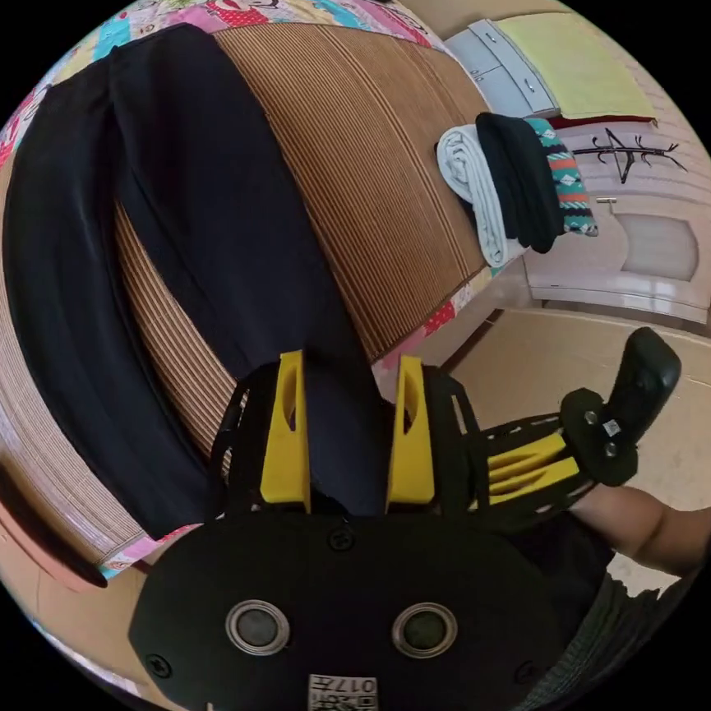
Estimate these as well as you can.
Prompt: Need the farther of the point at <491, 197> and the point at <361, 150> from the camera.
Response: The point at <491, 197>.

Prompt: Who's farther from the camera here, the point at <203, 418> or the point at <483, 212>?
Response: The point at <483, 212>.

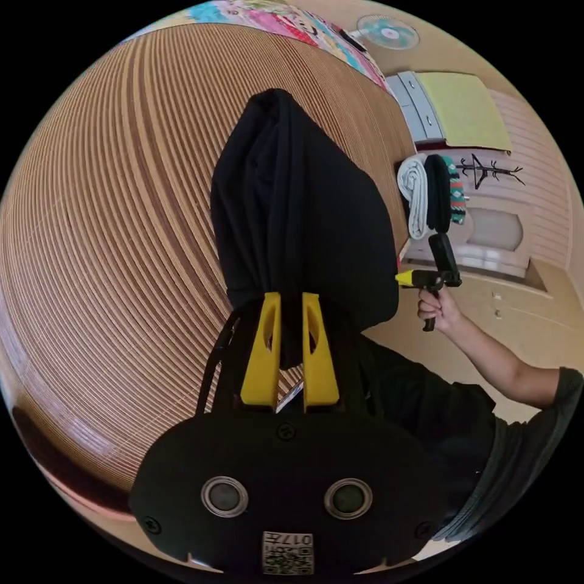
Prompt: Need the farther of the point at <178, 255> and the point at <413, 214> from the camera.
Response: The point at <413, 214>.

Prompt: Who's farther from the camera here, the point at <179, 318> or the point at <421, 253>?
Response: The point at <421, 253>.

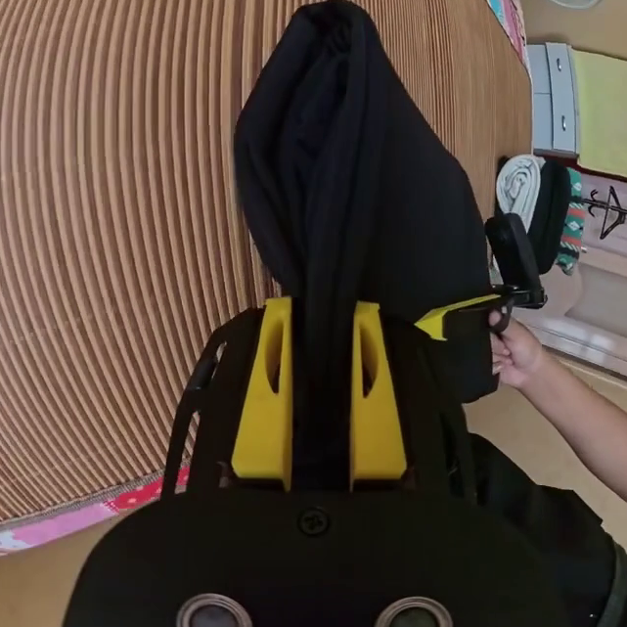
Prompt: Need the farther of the point at <107, 180> and the point at <538, 177> from the camera.
Response: The point at <538, 177>.

Prompt: Who's farther from the camera here, the point at <566, 257> or the point at <140, 318>?
Response: The point at <566, 257>.

